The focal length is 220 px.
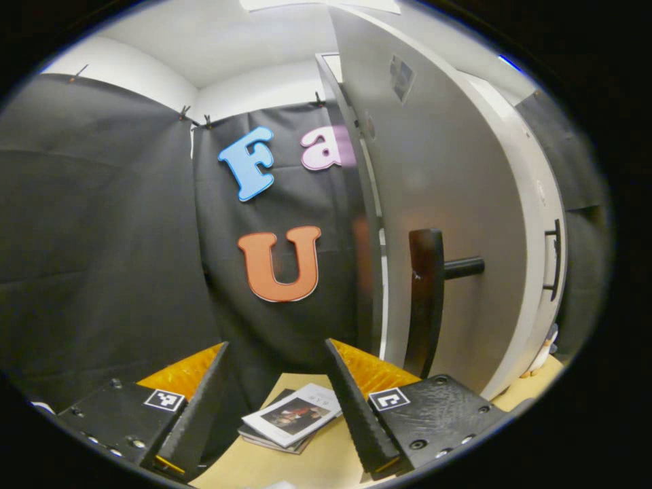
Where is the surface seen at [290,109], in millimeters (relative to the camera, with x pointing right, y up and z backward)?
(-109, 618, -707)

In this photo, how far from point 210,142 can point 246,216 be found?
1.420 feet

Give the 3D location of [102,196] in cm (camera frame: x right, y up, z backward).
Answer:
(-61.0, 16.3, -34.6)

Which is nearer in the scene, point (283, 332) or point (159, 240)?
point (159, 240)

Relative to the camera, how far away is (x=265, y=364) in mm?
757

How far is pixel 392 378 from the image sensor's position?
0.091 m

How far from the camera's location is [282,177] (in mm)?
715

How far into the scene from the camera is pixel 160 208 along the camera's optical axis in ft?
1.831

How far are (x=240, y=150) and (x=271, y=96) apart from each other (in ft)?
1.173

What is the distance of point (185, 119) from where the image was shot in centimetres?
65.3

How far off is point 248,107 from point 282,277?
2.735 feet

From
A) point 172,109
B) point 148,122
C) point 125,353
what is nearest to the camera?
point 125,353

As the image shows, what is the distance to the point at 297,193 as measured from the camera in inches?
28.21

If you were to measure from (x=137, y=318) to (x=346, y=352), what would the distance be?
66.0 centimetres

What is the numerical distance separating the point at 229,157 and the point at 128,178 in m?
0.394

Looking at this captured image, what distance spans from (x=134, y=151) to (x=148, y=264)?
1.460 feet

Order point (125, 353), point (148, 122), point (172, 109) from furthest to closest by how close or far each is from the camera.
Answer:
point (172, 109) > point (148, 122) > point (125, 353)

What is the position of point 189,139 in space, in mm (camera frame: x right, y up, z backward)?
(-552, 521, -687)

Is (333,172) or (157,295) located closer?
(157,295)

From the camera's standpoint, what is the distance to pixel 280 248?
72.5 cm

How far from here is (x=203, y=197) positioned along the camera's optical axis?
72.1cm

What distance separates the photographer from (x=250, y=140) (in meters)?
0.705

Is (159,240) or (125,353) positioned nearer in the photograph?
(125,353)
